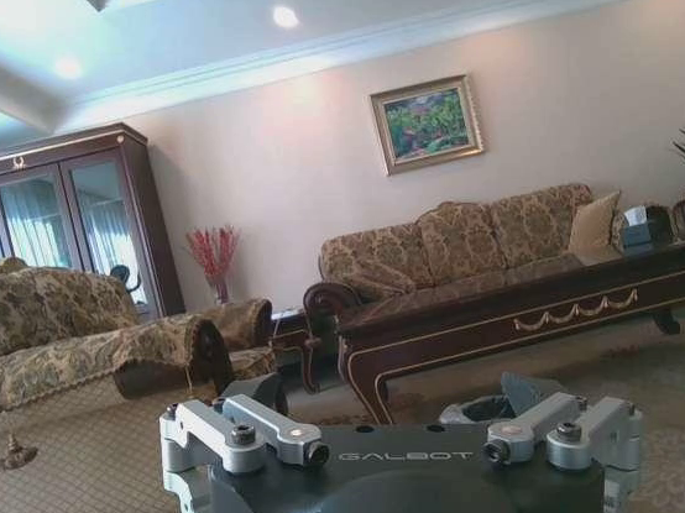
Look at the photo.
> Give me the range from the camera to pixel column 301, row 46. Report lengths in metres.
3.79 meters
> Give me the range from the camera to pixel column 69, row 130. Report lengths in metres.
3.85 meters
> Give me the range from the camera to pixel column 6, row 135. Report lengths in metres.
3.75 meters
